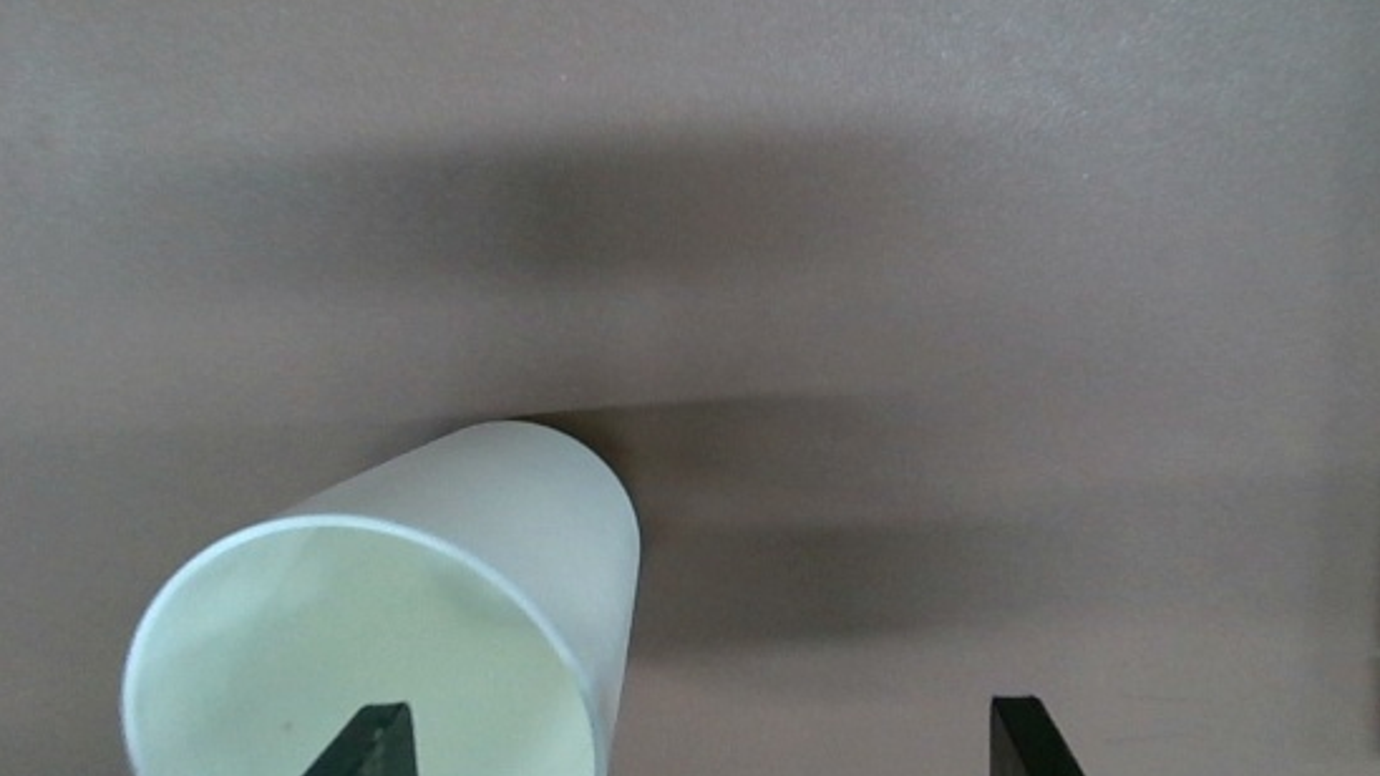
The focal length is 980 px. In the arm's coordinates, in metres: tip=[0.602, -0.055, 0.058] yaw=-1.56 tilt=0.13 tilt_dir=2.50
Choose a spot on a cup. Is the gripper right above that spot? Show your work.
Cup: at (497, 535)
Going straight down, the gripper lands at: (738, 561)
Error right in the image ≈ -0.031 m
Error up in the image ≈ 0.033 m
Image right, in the arm's axes = (cos(yaw), sin(yaw)) = (cos(-1.56), sin(-1.56)) = (0.011, -1.000)
Image up, in the arm's axes = (-sin(yaw), cos(yaw)) = (1.000, 0.011)
Move = error right × image right + error up × image up = -0.031 × (0.011, -1.000) + 0.033 × (1.000, 0.011) = (0.033, 0.031) m
Target = tip + move = (0.602, -0.055) + (0.033, 0.031) = (0.635, -0.024) m
Length of the move = √(0.033² + 0.031²) = 0.045 m
Lined up (within 0.02 m)? 0.045 ≥ 0.02, so no
